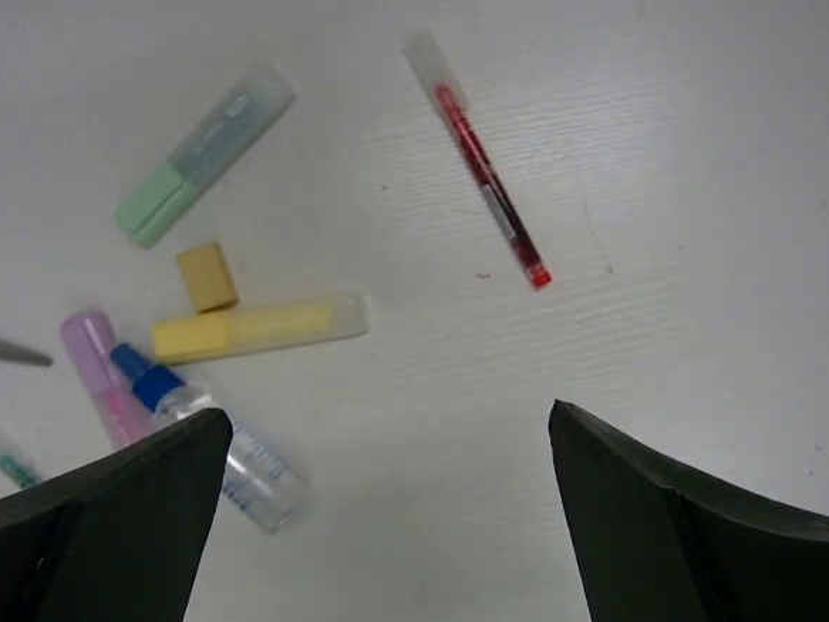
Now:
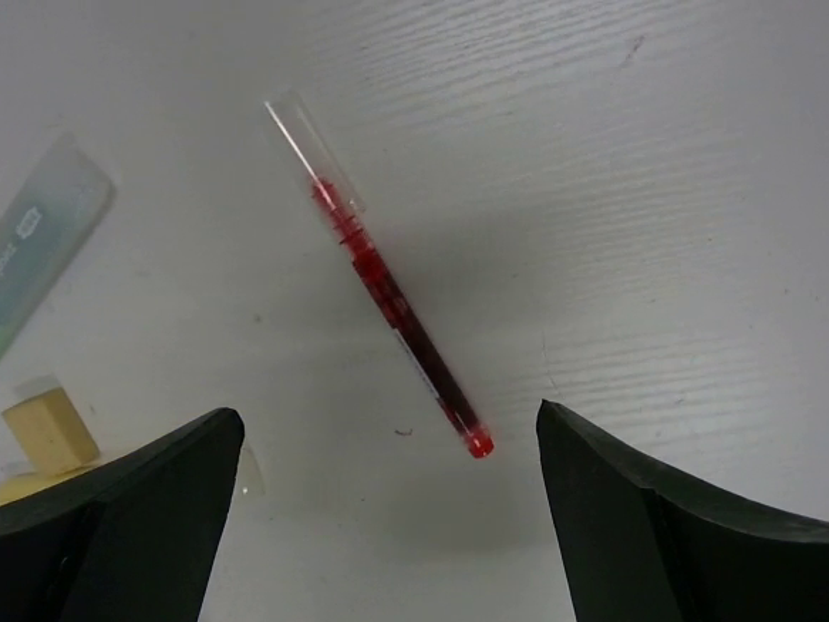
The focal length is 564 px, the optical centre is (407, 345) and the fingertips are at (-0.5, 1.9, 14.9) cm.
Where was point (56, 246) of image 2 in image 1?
[246, 130]
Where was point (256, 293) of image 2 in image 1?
[384, 167]
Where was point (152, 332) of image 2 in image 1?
[301, 198]
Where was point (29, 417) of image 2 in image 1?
[197, 259]
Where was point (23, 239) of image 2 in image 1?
[230, 118]
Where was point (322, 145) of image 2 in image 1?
[443, 62]
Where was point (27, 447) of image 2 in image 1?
[190, 283]
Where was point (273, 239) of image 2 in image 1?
[402, 126]
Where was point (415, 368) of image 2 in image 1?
[495, 220]
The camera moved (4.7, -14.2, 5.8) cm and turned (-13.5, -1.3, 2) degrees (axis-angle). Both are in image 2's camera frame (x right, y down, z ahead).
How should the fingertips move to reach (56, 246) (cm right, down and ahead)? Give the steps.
Same point in image 1: (246, 130)
Lens distortion: small
With the camera's turn undone = (246, 130) rotated by (13.5, 1.3, -2) degrees = (229, -32)
Disparity in y = -32 − 246 = -278 px
Pixels from centre = -32 − 345 = -377 px
Depth = (focal length × move down − pixels from centre × move ahead) / disparity = (564 × (-14.2) − (-377) × 5.8) / (-278) = (-8008.8 − (-2186.6)) / (-278) = -5822.2 / (-278) = 20.9 cm
Right of the camera ≈ -13.2 cm
Down from the camera ≈ -3.7 cm
Offset = (right, down, depth) − fingertips = (-13.2, -3.7, 20.9) − (-0.5, 1.9, 14.9) = (-12.7, -5.6, 6.0) cm
Would the fingertips close on that exact spot? no
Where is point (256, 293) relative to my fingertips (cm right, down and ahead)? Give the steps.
Same point in image 1: (384, 167)
Lens distortion: small
With the camera's turn undone = (384, 167) rotated by (13.5, 1.3, -2) degrees = (386, 7)
Disparity in y = 7 − 293 = -286 px
Pixels from centre = 7 − 345 = -338 px
Depth = (focal length × move down − pixels from centre × move ahead) / disparity = (564 × (-14.2) − (-338) × 5.8) / (-286) = (-8008.8 − (-1960.4)) / (-286) = -6048.4 / (-286) = 21.1 cm
Right of the camera = (x − centre x) × depth / focal length = (256 − 407) × 21.1 / 564 = -5.6 cm
Down from the camera = (y − centre y) × depth / focal length = (293 − 345) × 21.1 / 564 = -1.9 cm
Offset = (right, down, depth) − fingertips = (-5.6, -1.9, 21.1) − (-0.5, 1.9, 14.9) = (-5.1, -3.8, 6.2) cm
Would the fingertips close on that exact spot? no
